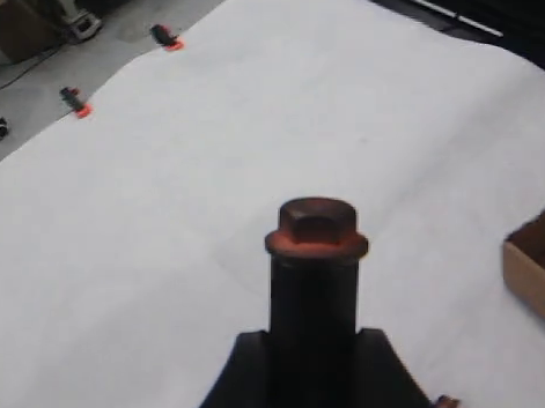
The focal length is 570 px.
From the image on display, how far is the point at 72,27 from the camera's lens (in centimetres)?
236.5

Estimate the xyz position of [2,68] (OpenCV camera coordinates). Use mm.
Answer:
(-1132, -571, 2478)

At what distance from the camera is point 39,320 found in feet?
1.631

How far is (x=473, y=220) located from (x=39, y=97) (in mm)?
2146

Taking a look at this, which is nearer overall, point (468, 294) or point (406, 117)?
point (468, 294)

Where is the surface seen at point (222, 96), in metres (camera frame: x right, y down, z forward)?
(-0.052, -0.112, 0.597)

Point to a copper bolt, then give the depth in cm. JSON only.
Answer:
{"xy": [317, 225], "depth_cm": 10.5}

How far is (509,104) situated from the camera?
45.6 cm

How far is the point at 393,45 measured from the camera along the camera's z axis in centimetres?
55.2

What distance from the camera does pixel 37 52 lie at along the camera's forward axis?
7.950 feet

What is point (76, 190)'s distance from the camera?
0.587 metres

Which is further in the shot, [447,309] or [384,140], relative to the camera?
[384,140]

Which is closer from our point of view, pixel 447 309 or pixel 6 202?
pixel 447 309

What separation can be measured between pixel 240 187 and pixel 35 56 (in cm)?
223.3

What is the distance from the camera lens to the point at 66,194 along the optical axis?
23.12 inches

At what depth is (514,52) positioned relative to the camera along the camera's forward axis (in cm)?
50.8

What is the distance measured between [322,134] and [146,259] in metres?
0.190

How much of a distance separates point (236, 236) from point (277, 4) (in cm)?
32.5
